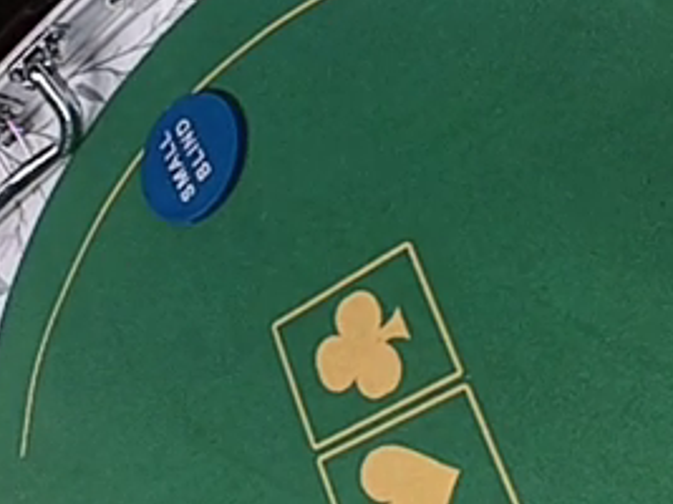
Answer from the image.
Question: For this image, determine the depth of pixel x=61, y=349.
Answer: 33.3 cm.

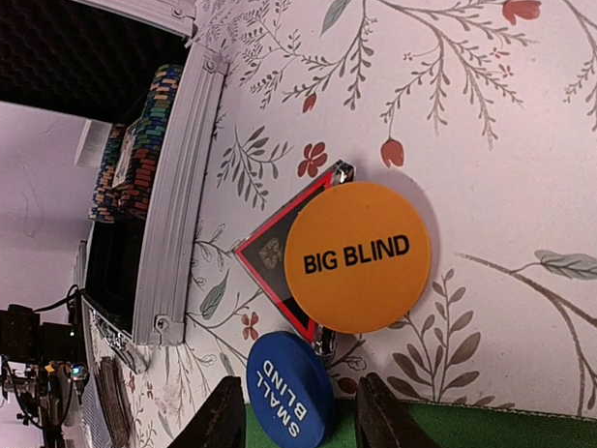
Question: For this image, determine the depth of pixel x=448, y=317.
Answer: 8.5 cm.

